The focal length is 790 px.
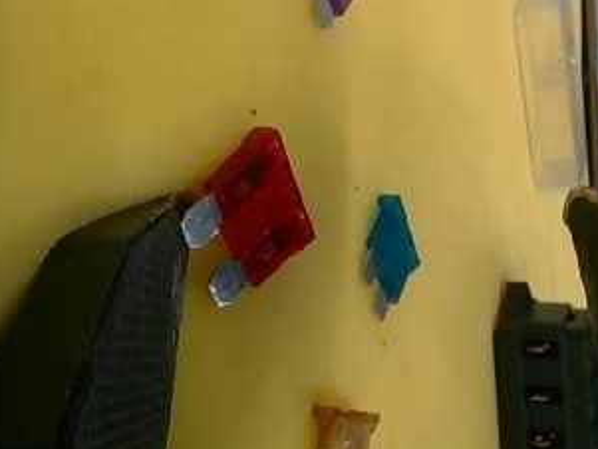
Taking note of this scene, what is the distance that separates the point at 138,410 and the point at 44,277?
0.048 ft

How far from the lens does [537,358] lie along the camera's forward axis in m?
0.260

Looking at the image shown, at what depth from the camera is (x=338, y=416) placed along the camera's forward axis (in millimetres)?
135

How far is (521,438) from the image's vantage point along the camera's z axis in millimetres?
264

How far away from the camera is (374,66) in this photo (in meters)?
0.170

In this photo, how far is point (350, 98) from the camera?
0.155 meters

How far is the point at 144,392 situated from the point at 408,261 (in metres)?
0.104

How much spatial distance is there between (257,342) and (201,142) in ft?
0.105

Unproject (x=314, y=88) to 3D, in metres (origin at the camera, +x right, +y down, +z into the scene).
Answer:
(0.003, -0.025, 0.139)

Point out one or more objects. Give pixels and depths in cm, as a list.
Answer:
- red fuse [259,207]: 10.3 cm

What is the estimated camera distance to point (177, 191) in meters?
0.098

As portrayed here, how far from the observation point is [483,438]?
250 millimetres

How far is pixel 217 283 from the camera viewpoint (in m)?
0.103

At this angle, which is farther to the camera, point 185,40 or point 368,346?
point 368,346

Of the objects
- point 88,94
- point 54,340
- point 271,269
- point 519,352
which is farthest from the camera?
point 519,352

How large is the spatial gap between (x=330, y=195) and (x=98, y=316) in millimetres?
85

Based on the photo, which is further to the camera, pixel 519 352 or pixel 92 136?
pixel 519 352

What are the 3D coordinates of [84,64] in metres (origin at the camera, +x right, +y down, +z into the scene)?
(-0.023, -0.017, 0.084)
